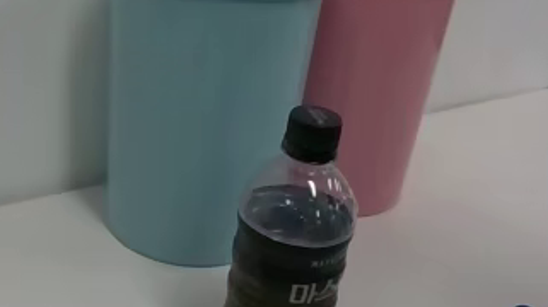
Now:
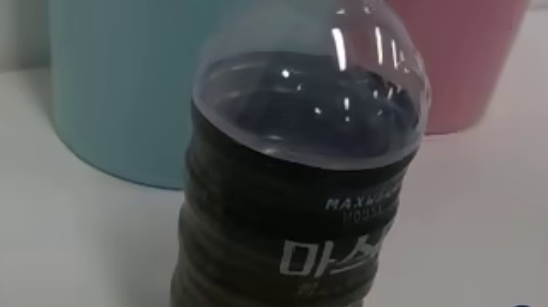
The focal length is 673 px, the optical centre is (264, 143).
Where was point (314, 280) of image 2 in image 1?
[307, 305]
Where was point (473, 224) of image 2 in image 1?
[395, 275]
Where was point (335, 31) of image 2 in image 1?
[310, 181]
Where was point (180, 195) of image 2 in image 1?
[204, 269]
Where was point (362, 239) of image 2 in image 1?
[330, 281]
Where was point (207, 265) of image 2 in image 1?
[249, 301]
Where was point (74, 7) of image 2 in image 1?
[135, 154]
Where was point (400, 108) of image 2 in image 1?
[343, 213]
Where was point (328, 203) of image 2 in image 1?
[312, 264]
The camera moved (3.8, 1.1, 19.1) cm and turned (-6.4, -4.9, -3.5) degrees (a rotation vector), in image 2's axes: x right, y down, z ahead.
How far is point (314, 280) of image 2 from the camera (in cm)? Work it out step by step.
Match in image 1: (307, 305)
Lens distortion: small
Corrected for the turn = (307, 305) rotated by (6.4, 4.9, 3.5) degrees = (356, 232)
Shift in y = 232 − 280 = -48 px
Pixels from centre = 232 − 143 = 89 px
Depth = (focal length × move down − pixels from centre × move ahead) ÷ shift = (673 × 1.1 − 89 × 19.1) ÷ (-48) = (740.3 − 1699.9) ÷ (-48) = -959.6 ÷ (-48) = 20.0 cm
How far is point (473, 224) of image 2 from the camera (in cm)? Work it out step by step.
Match in image 1: (395, 275)
Lens distortion: small
Corrected for the turn = (395, 275) rotated by (6.4, 4.9, 3.5) degrees = (447, 210)
Shift in x = 447 − 473 = -26 px
Pixels from centre = 447 − 264 = 183 px
Depth = (focal length × move right − pixels from centre × move ahead) ÷ shift = (673 × 3.8 − 183 × 19.1) ÷ (-26) = (2557.4 − 3495.3) ÷ (-26) = -937.9 ÷ (-26) = 36.1 cm
